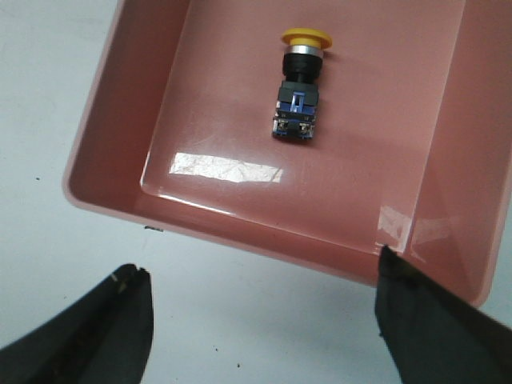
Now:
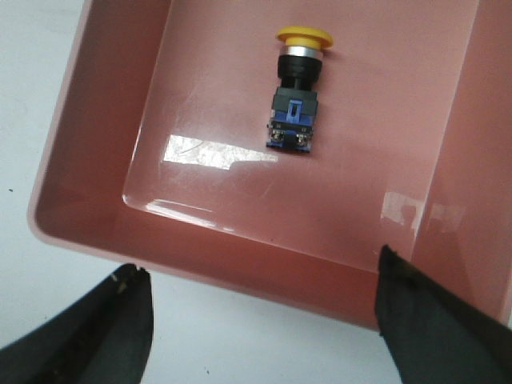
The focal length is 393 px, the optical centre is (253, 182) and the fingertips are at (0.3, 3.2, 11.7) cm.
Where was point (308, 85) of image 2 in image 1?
[310, 79]
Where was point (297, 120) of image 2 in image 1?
[300, 110]
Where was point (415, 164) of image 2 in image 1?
[409, 154]
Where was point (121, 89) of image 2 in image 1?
[143, 82]
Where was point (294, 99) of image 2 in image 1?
[297, 91]
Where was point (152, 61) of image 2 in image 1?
[169, 61]
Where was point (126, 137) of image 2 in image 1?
[145, 128]
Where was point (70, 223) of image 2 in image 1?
[98, 195]
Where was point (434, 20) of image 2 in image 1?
[424, 24]
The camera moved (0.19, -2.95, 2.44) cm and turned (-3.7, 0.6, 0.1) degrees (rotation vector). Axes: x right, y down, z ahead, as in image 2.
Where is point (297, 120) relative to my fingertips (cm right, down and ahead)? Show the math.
In image 1: (300, 110)
Lens distortion: small
With the camera's turn undone = (300, 110) rotated by (3.7, -0.6, -0.1) degrees = (296, 83)
Parallax in y = 83 − 120 = -37 px
Pixels from centre = 83 − 182 = -99 px
Depth = (focal length × move down − pixels from centre × move ahead) / parallax = (393 × (-2.95) − (-99) × 2.44) / (-37) = (-1159.35 − (-241.56)) / (-37) = -917.79 / (-37) = 24.8 cm
Right of the camera = (x − centre x) × depth / focal length = (297 − 253) × 24.8 / 393 = 2.8 cm
Down from the camera = (y − centre y) × depth / focal length = (120 − 182) × 24.8 / 393 = -3.9 cm
Offset = (right, down, depth) − fingertips = (2.8, -3.9, 24.8) − (0.3, 3.2, 11.7) = (2.5, -7.1, 13.1) cm
Between the fingers? no
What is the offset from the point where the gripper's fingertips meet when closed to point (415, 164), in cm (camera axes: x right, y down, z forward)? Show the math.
In image 1: (409, 154)
Lens distortion: small
With the camera's turn undone = (409, 154) rotated by (3.7, -0.6, -0.1) degrees = (405, 128)
Parallax in y = 128 − 164 = -36 px
Pixels from centre = 128 − 182 = -54 px
Depth = (focal length × move down − pixels from centre × move ahead) / parallax = (393 × (-2.95) − (-54) × 2.44) / (-36) = (-1159.35 − (-131.76)) / (-36) = -1027.59 / (-36) = 28.5 cm
Right of the camera = (x − centre x) × depth / focal length = (415 − 253) × 28.5 / 393 = 11.7 cm
Down from the camera = (y − centre y) × depth / focal length = (164 − 182) × 28.5 / 393 = -1.3 cm
Offset = (right, down, depth) − fingertips = (11.7, -1.3, 28.5) − (0.3, 3.2, 11.7) = (11.4, -4.5, 16.8) cm
Between the fingers? no
